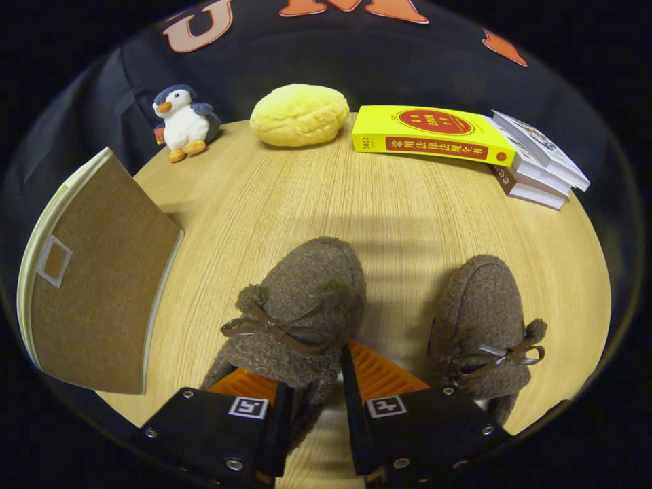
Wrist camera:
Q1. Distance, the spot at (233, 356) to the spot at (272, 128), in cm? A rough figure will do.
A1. approx. 34 cm

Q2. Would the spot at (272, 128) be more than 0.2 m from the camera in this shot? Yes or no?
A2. yes

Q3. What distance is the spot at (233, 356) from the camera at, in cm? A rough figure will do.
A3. approx. 9 cm

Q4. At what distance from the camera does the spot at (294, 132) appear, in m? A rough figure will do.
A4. approx. 0.30 m

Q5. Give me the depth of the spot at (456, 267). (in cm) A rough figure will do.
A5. approx. 20 cm

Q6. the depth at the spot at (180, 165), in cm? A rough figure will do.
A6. approx. 39 cm

